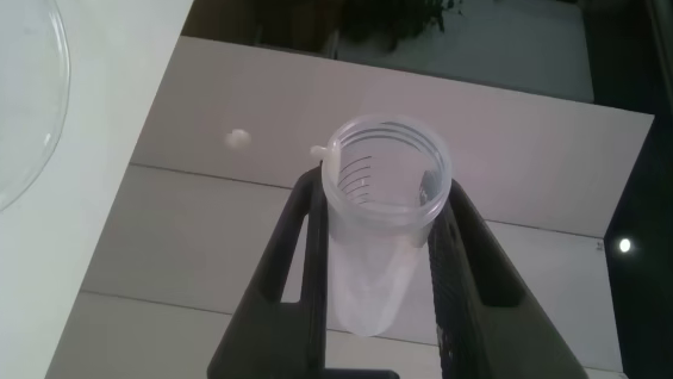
the spot at pixel [587, 54] z-depth (inches) ... 119.7
the spot at pixel [107, 38] z-depth (inches) ... 11.9
the spot at pixel [254, 249] z-depth (inches) ... 44.1
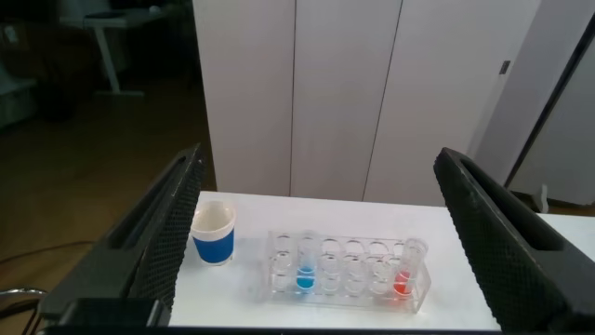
the blue tube @ [305, 265] z-depth (inches) ... 17.1
the spot at pixel [79, 190] z-depth (inches) ... 74.9
the spot at pixel [316, 48] z-depth (inches) ... 46.6
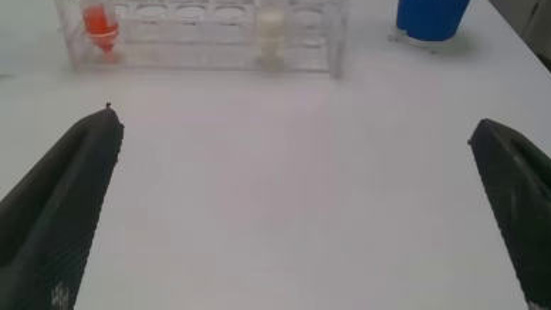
the spot at pixel [547, 47] z-depth (inches) ... 66.7
the spot at pixel [325, 141] z-depth (inches) ... 13.8
the spot at pixel [338, 124] z-depth (inches) ... 14.3
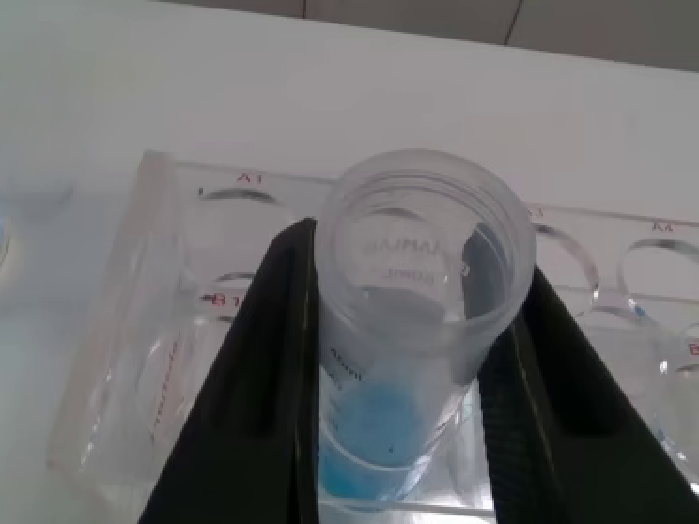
the spot at pixel [188, 188] z-depth (inches) ... 5.9
the spot at pixel [121, 89] z-depth (inches) ... 10.6
the spot at pixel [559, 273] z-depth (inches) ... 6.0
